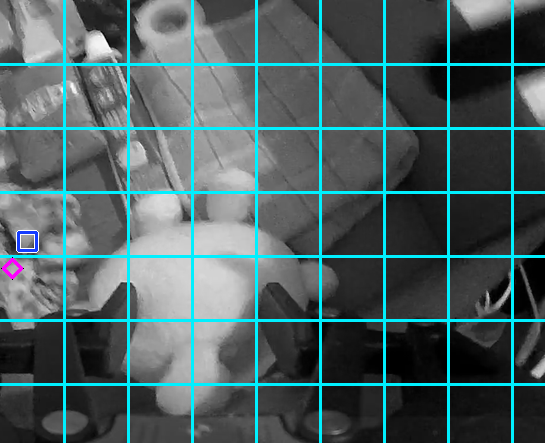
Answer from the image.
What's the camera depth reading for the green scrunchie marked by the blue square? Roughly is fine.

approximately 21 centimeters

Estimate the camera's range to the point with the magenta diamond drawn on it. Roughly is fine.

approximately 21 centimeters

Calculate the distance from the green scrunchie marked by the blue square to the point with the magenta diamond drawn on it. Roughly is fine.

approximately 2 centimeters

